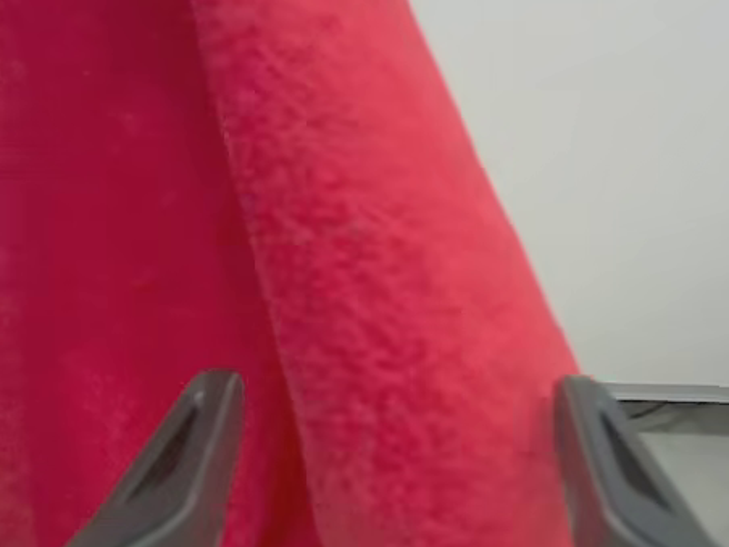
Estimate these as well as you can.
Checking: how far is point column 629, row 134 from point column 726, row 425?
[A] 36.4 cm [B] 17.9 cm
A
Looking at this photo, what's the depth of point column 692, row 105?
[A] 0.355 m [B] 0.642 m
B
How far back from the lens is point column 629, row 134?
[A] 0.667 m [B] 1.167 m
A
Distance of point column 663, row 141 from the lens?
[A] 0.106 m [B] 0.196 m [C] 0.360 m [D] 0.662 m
D
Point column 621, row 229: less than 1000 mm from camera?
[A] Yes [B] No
A
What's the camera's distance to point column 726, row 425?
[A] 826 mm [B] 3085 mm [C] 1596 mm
A
